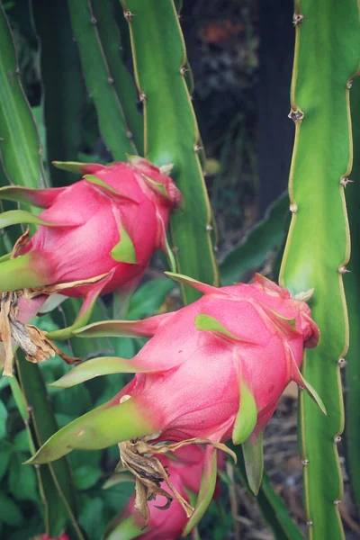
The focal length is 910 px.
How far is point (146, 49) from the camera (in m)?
0.58
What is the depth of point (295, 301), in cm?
52.3
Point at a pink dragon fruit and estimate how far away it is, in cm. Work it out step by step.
Position in the image: (199, 374)
Opposite edges: (34, 458), (312, 320)
Size in the image = √((312 - 34)² + (458 - 320)²) = 310 px
Real size ≈ 16.0 cm
Depth = focal length · real size / size in the image = 910 · 16.0 / 310 = 47.0 cm
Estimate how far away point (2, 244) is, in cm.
61.3
